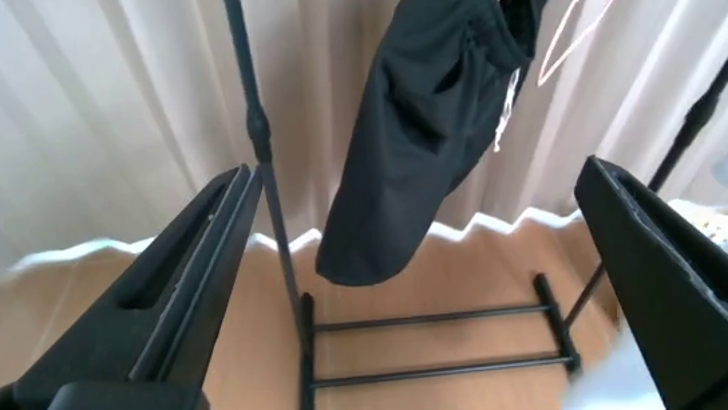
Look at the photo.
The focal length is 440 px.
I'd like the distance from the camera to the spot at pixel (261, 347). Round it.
The spot at pixel (261, 347) lies at roughly 1.3m from the camera.
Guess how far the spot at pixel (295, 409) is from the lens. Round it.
The estimated depth of the spot at pixel (295, 409) from the camera is 1.1m.
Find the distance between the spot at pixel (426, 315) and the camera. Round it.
From the viewpoint of this photo, the spot at pixel (426, 315) is 1.3m away.
